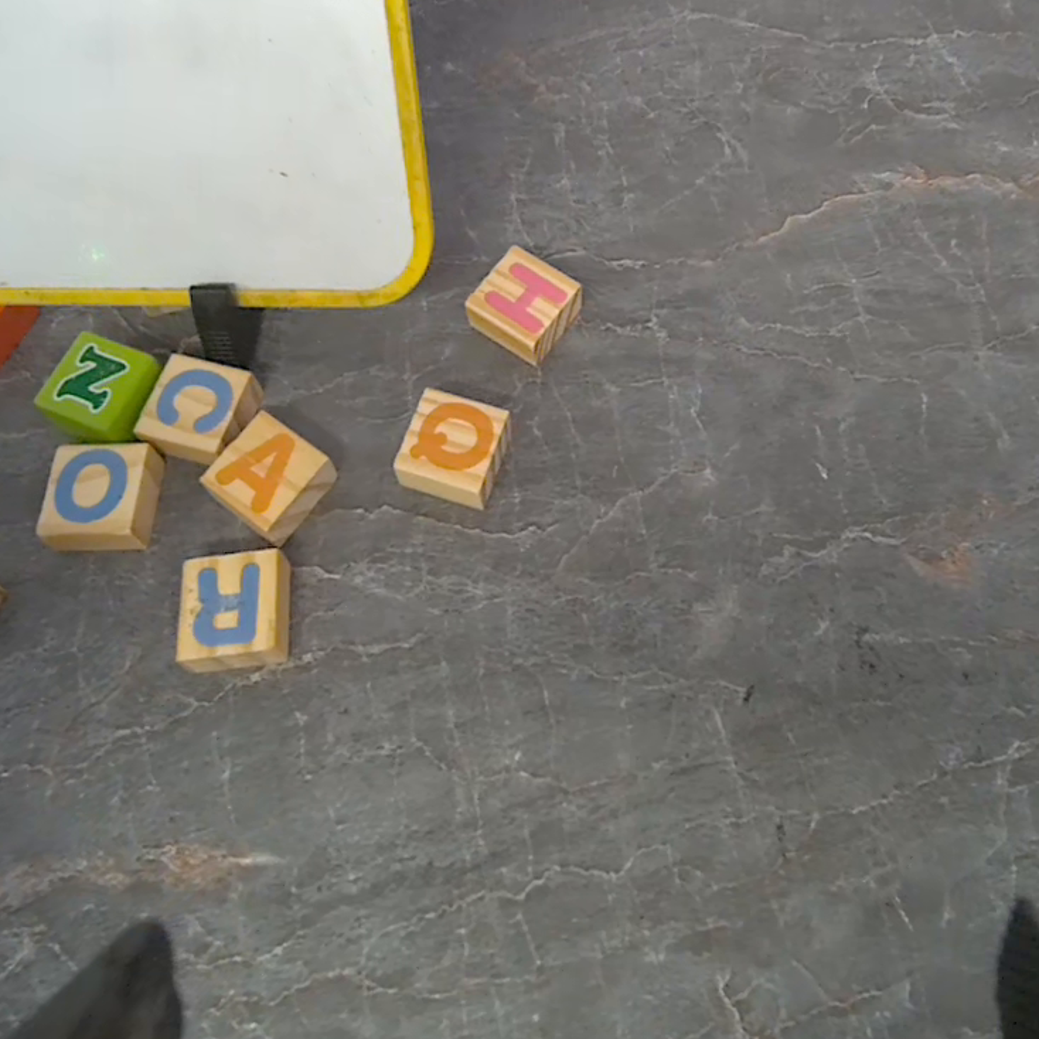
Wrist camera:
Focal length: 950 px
Q: If you push the block at 268,476 toward the centre of the photo, on which side of it are you, right or left?
A: Left
Q: Does the left half of the photo contain more or less of the block at 268,476 than the right half?
A: More
